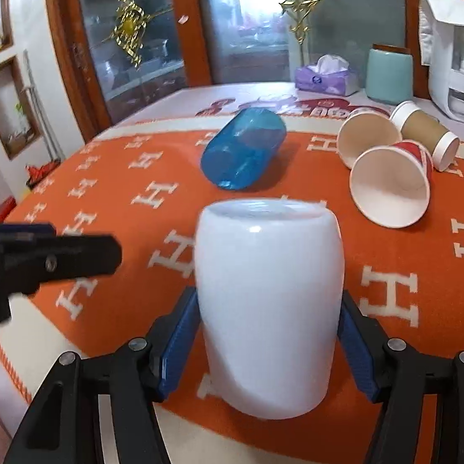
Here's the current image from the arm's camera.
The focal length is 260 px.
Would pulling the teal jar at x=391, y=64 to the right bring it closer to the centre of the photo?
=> no
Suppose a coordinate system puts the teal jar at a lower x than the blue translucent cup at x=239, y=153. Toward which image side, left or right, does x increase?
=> left
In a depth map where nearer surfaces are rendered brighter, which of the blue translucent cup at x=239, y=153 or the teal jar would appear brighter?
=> the blue translucent cup
